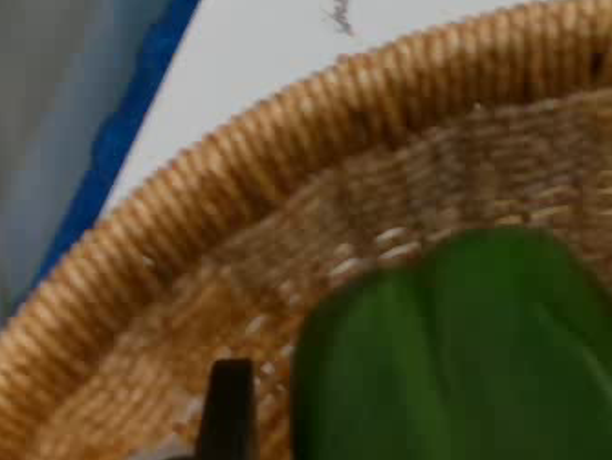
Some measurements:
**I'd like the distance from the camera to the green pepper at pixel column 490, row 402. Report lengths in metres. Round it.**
0.18 m or so.

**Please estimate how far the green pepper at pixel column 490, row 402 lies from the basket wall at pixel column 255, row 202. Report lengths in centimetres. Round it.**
roughly 6 cm

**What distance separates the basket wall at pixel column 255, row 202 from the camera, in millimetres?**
That's 205 mm.

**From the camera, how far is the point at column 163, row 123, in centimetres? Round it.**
Its depth is about 31 cm.

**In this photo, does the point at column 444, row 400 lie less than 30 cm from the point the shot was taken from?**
Yes.

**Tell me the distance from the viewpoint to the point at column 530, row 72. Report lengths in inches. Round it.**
It's about 8 in away.

